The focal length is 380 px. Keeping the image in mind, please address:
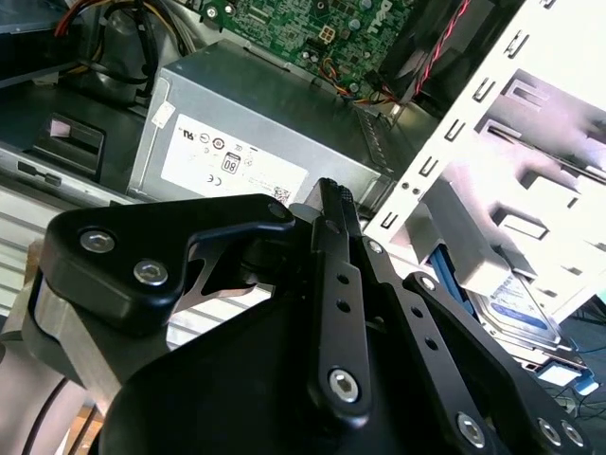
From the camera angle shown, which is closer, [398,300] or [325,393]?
[325,393]

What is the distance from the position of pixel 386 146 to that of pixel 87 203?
0.653 feet

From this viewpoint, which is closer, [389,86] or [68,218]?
[68,218]

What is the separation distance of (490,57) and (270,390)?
0.172 metres

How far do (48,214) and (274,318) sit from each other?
205mm

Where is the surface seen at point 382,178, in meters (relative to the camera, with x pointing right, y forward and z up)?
(0.046, 0.217, 0.027)

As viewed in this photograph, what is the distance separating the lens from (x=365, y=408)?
61 mm

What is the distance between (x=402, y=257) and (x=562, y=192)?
0.174 meters

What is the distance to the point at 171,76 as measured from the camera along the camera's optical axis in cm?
19.2

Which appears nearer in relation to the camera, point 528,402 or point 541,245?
point 528,402

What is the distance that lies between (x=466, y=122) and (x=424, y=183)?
0.036m

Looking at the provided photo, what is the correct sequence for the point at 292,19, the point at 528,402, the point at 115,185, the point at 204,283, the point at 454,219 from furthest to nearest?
the point at 454,219, the point at 292,19, the point at 115,185, the point at 204,283, the point at 528,402

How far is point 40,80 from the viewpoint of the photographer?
30.8 centimetres

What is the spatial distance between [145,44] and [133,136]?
0.079 meters

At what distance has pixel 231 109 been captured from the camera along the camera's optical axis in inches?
7.86

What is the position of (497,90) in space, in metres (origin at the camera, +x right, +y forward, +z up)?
(0.092, 0.175, 0.063)

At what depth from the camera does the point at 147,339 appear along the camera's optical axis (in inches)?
2.87

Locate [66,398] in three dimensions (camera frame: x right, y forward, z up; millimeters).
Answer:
(-258, 406, -190)

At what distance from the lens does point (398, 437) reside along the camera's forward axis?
66 mm

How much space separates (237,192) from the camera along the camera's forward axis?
8.89 inches

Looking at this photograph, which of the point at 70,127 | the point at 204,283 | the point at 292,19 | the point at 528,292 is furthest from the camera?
the point at 528,292

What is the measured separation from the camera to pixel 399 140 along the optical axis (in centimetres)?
27.0

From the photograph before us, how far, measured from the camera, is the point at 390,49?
257mm
